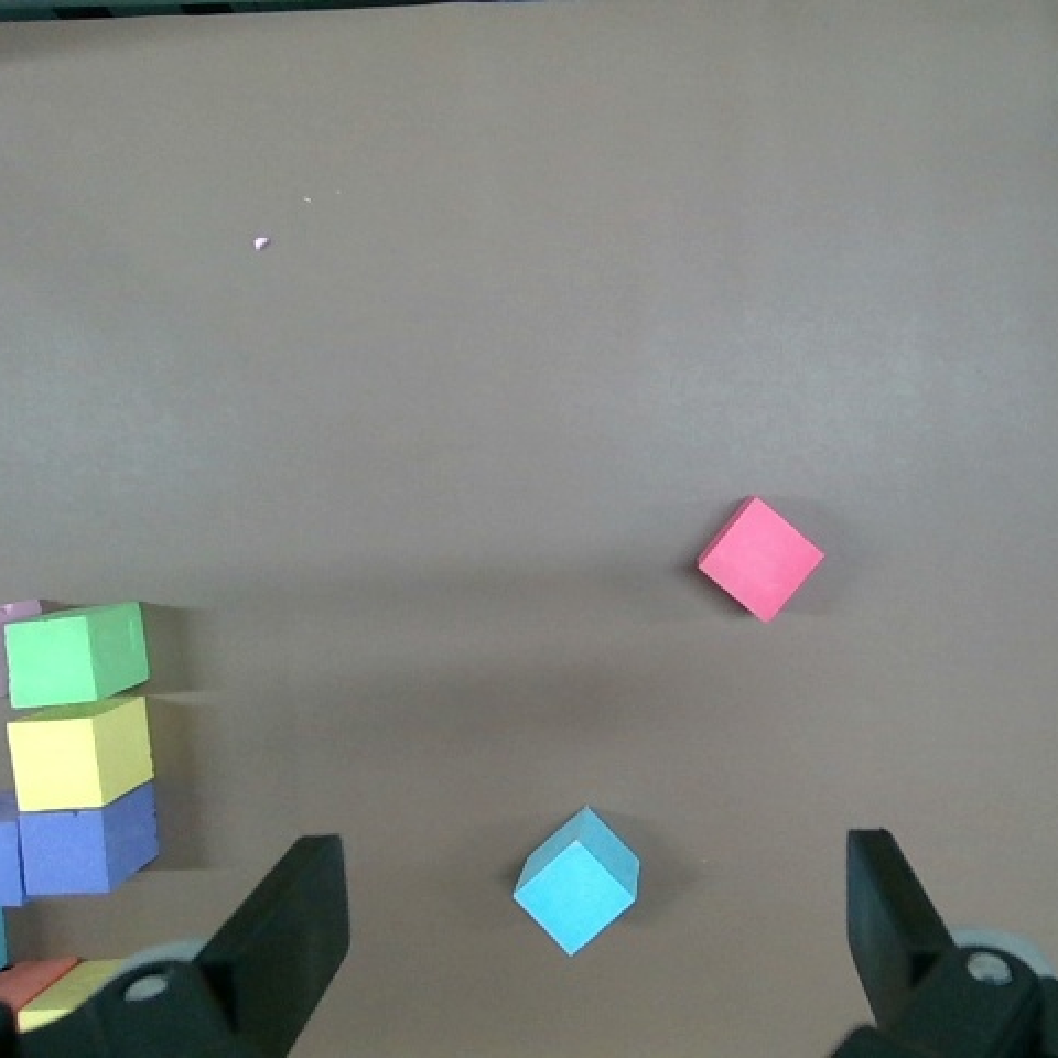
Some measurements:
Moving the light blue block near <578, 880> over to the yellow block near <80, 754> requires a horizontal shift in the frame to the left.
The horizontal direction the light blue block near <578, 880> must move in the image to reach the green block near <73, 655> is left.
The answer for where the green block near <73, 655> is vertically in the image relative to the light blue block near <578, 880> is up.
